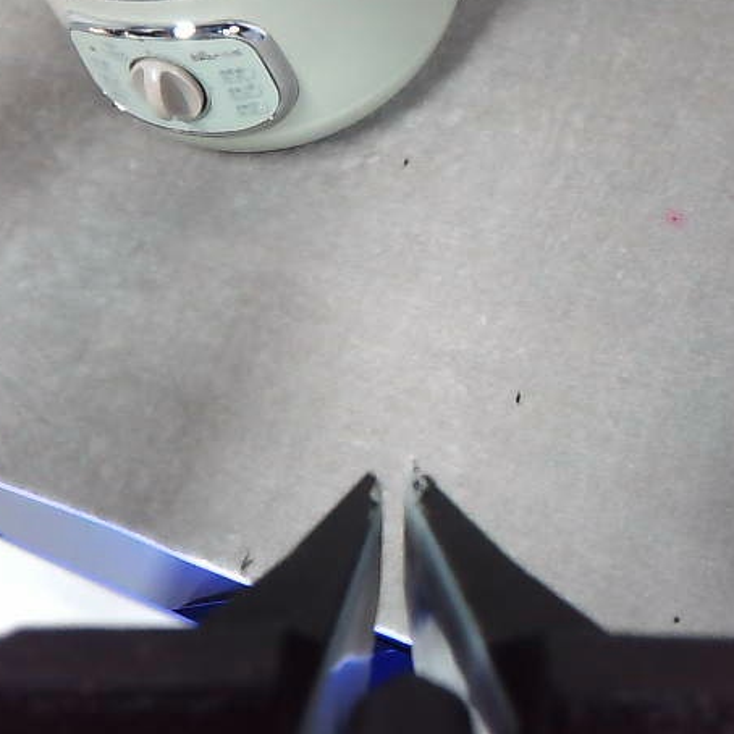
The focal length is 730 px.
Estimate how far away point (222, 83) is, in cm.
36.9
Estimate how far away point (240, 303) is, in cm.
42.8
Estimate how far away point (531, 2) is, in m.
0.471
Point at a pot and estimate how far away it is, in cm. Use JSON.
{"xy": [356, 44], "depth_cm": 38.6}
